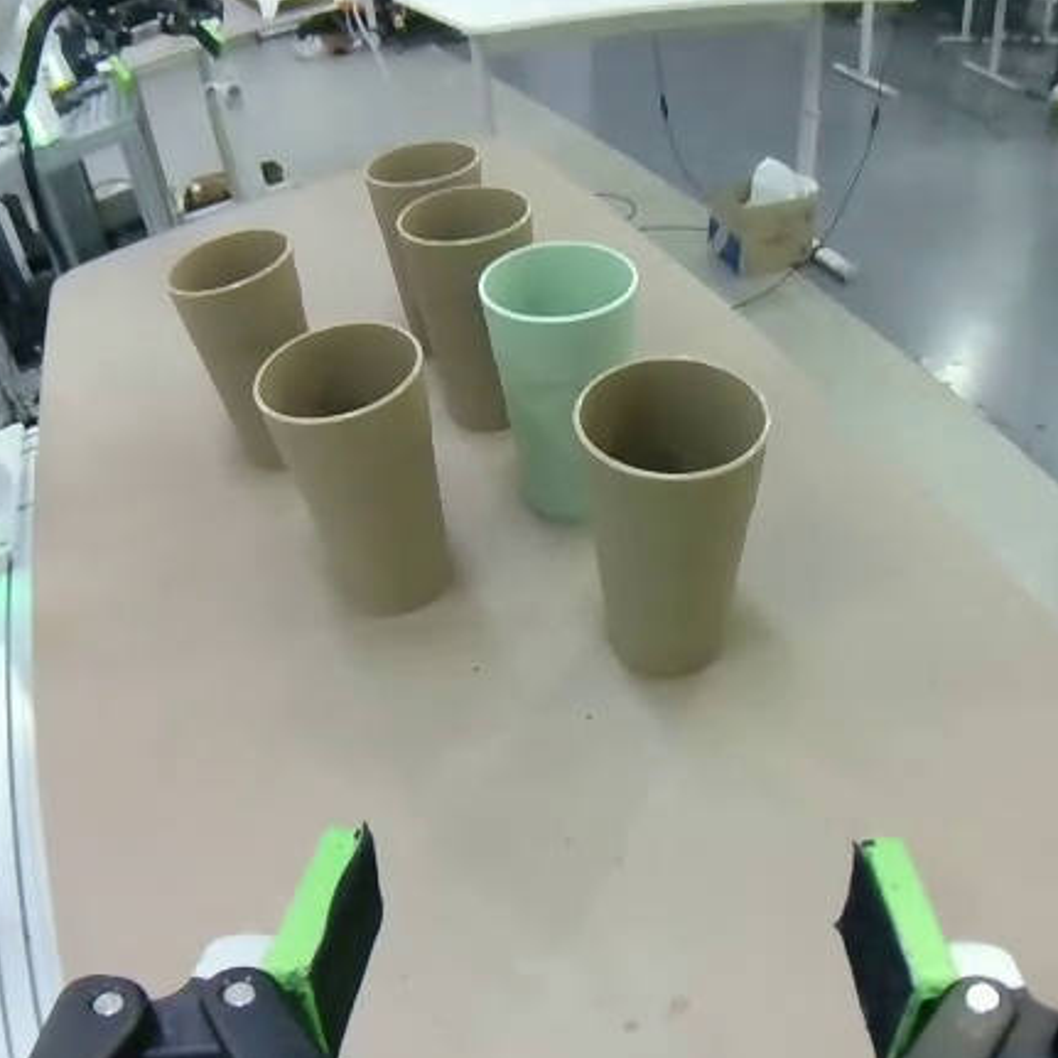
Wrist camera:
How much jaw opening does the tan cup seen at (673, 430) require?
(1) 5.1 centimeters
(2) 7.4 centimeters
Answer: (2)
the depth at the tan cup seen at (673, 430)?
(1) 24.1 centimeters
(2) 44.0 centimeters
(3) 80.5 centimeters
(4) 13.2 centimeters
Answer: (2)
